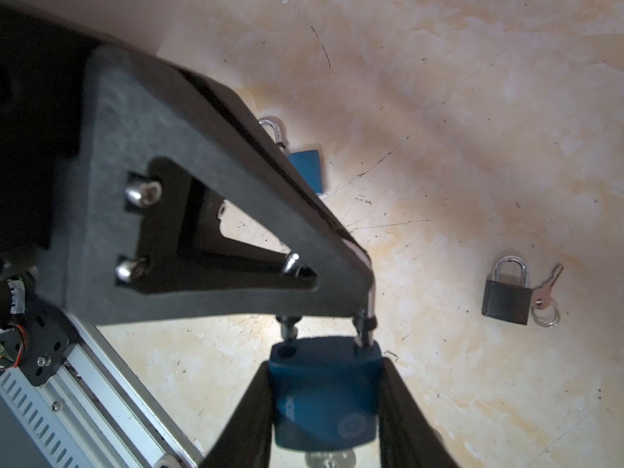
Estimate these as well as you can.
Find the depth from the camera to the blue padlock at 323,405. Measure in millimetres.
84
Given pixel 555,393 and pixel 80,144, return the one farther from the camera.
pixel 555,393
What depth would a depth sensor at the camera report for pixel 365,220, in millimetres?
244
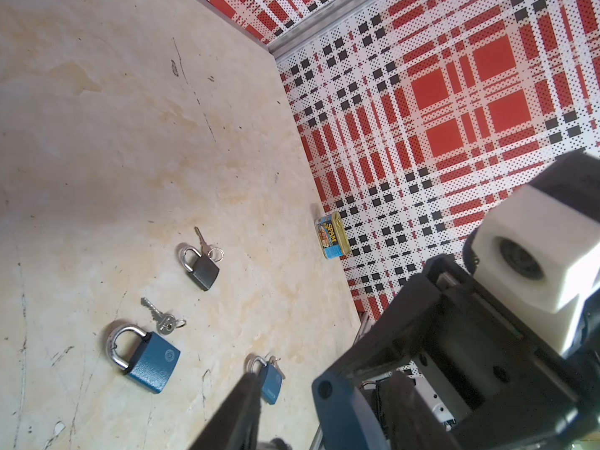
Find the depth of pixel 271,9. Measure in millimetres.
655
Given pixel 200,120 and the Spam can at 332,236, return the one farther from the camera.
Spam can at 332,236
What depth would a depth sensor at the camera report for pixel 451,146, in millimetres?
662
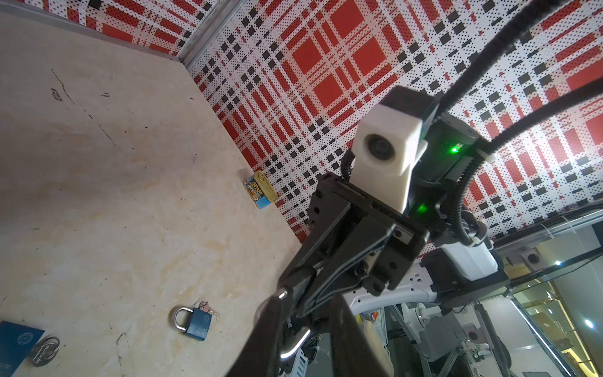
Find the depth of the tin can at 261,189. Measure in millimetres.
624
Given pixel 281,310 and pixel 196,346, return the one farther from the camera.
pixel 196,346
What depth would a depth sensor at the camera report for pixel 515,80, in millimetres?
538
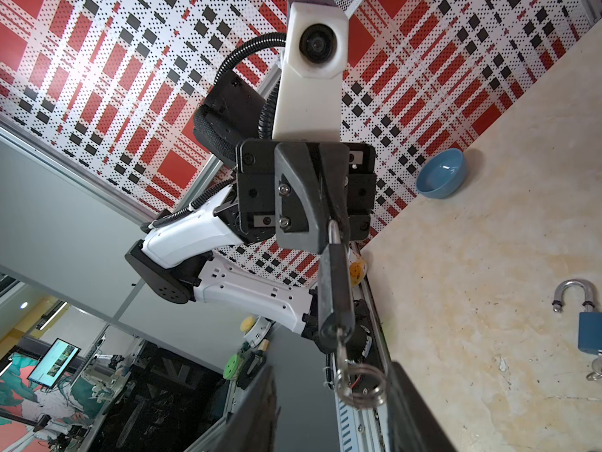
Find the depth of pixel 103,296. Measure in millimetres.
942
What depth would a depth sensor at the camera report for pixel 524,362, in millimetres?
326
